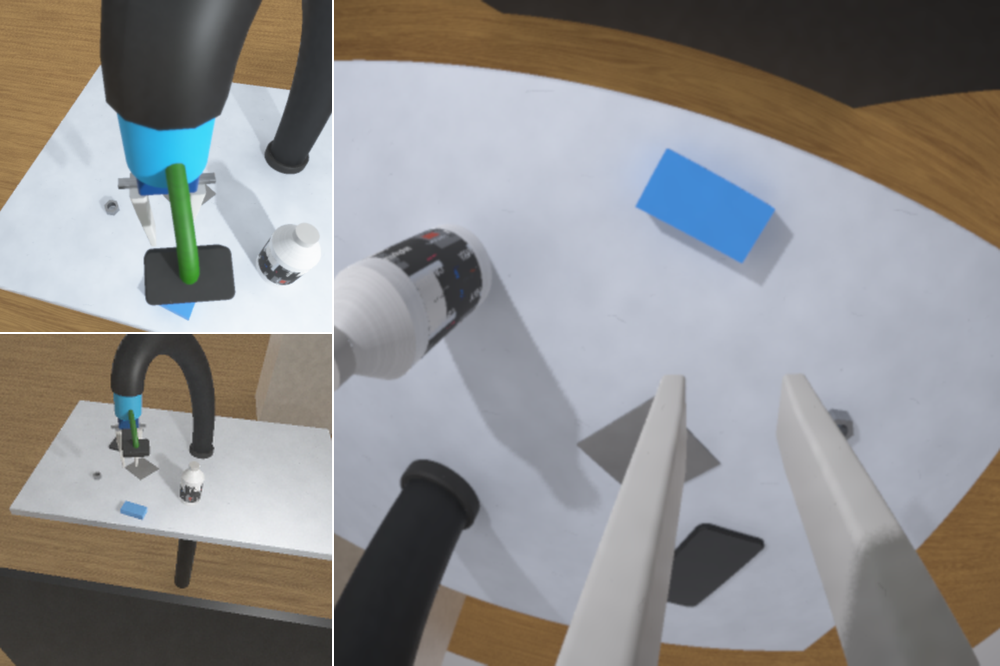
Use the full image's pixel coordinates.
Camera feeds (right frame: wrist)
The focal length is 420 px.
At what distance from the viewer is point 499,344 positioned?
0.296 m

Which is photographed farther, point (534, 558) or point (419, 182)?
point (534, 558)

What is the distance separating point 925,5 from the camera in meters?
0.306

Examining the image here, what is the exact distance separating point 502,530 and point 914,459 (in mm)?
429

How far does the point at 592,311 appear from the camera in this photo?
28.0cm

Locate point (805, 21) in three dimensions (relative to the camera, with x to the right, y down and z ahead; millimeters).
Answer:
(215, -513, 521)

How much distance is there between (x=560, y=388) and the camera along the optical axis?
0.309 m

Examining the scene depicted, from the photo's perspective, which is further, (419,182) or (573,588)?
(573,588)

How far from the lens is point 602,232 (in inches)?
10.10

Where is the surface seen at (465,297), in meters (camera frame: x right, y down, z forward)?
(-0.125, -0.022, 0.237)

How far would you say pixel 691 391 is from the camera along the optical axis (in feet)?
0.997

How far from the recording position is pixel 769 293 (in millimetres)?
268

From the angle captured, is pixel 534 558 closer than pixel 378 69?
No

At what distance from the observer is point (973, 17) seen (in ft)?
0.899

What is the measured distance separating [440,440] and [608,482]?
0.165 meters

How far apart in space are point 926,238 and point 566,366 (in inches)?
10.81

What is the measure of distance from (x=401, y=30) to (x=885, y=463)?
165.1cm
